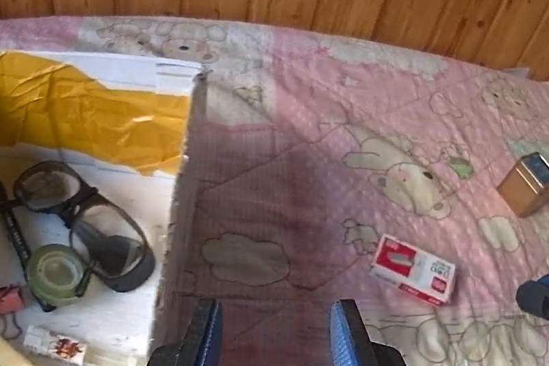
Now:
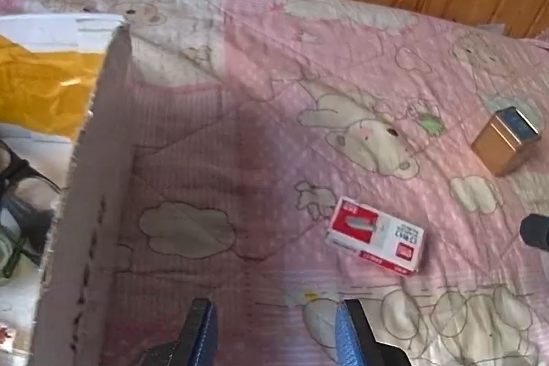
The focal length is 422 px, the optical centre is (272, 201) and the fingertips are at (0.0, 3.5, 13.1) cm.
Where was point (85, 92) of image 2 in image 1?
[158, 130]
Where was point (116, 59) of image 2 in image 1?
[198, 105]
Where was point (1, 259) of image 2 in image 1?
[72, 279]
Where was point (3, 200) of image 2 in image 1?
[73, 224]
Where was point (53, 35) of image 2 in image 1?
[131, 75]
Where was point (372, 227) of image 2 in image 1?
[411, 262]
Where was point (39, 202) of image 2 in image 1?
[107, 227]
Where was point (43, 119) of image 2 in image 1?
[110, 150]
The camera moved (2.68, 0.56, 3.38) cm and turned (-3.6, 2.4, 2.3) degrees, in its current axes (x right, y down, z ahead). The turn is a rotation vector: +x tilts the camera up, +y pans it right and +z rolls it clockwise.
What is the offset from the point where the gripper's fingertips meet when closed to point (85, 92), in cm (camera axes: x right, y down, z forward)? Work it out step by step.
Match in image 1: (158, 130)
Lens distortion: too large to triangulate
Depth ~ 26.7 cm
Right of the camera ~ -13.1 cm
Down from the camera ~ -7.6 cm
From the fingertips = (right, down, depth) - fingertips = (-13.1, -7.6, 26.7) - (0.0, 3.5, 13.1) = (-13.1, -11.1, 13.6) cm
Between the fingers? no
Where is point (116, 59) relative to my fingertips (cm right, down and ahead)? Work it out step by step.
Match in image 1: (198, 105)
Lens distortion: too large to triangulate
Depth ~ 21.0 cm
Right of the camera ~ -8.5 cm
Down from the camera ~ -7.8 cm
From the fingertips = (right, down, depth) - fingertips = (-8.5, -7.8, 21.0) - (0.0, 3.5, 13.1) = (-8.5, -11.3, 7.9) cm
Between the fingers? no
